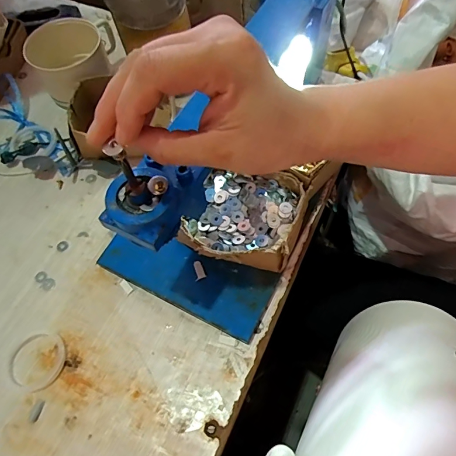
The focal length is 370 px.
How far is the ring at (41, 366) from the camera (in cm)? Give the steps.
Edge pixels: (37, 333), (37, 391)
Real size ≈ 6.1 cm
Apparent size = 391 − 333 = 58 px
Distance from the camera = focal length × real size ÷ apparent size = 370 × 6.1 ÷ 58 = 38.9 cm
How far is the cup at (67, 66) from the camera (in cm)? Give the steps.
Edge pixels: (43, 86), (111, 29)
Real size ≈ 13.3 cm
Apparent size = √((111 − 43)² + (86 − 29)²) = 89 px
Distance from the camera = focal length × real size ÷ apparent size = 370 × 13.3 ÷ 89 = 55.3 cm
